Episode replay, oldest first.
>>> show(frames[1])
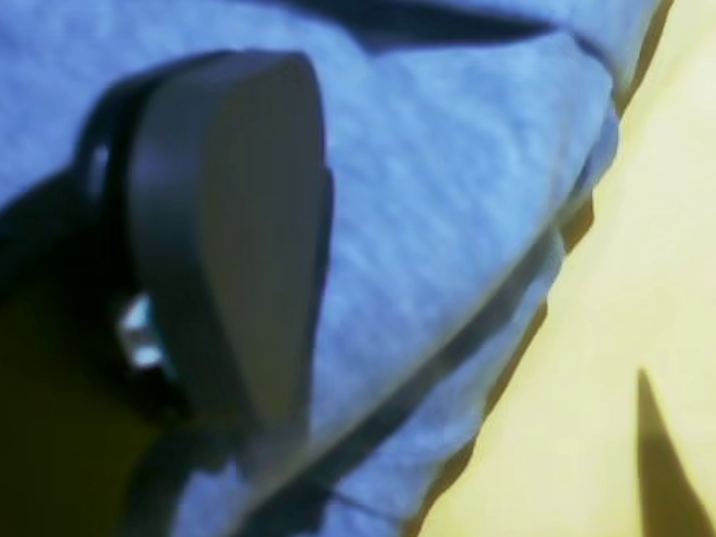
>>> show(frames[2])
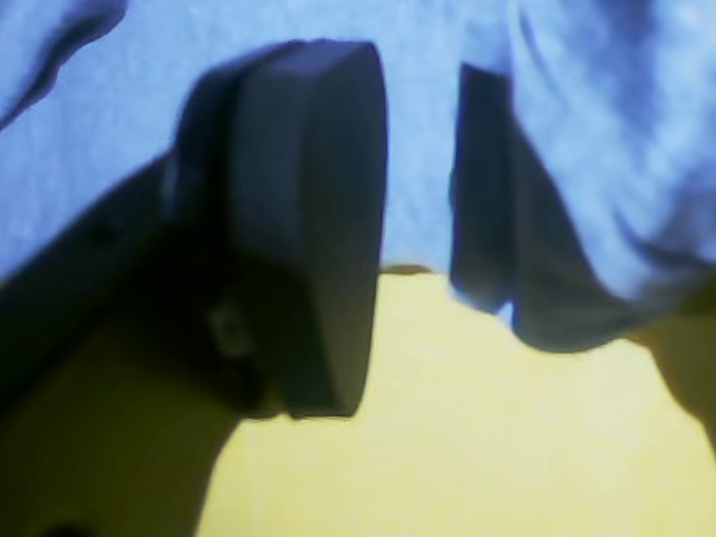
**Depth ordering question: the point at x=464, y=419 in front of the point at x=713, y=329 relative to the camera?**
No.

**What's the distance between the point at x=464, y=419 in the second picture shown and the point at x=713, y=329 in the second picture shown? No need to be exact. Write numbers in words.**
Six centimetres.

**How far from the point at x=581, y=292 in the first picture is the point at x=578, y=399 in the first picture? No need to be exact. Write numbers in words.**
Three centimetres.

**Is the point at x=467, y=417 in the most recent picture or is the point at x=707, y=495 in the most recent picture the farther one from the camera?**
The point at x=467, y=417 in the most recent picture.

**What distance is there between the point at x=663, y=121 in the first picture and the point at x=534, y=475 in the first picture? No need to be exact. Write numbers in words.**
Ten centimetres.

